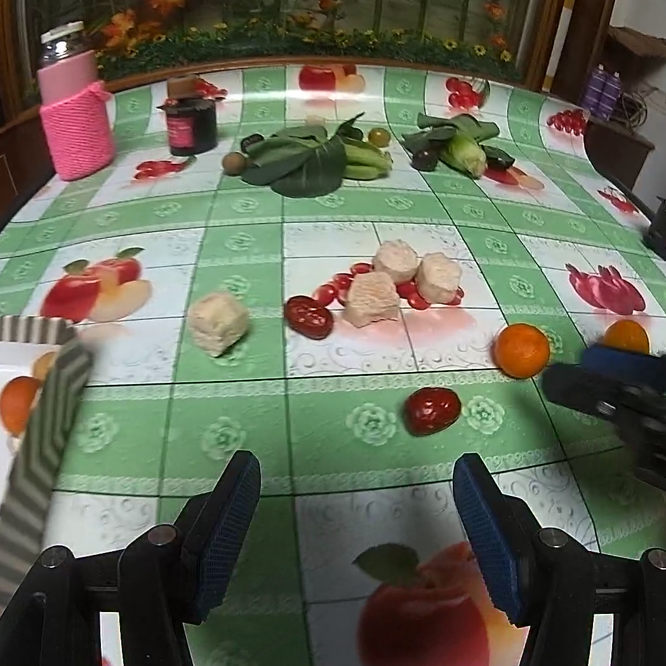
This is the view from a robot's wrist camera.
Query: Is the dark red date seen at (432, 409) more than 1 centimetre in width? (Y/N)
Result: Y.
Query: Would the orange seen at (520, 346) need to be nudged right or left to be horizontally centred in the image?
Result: Left.
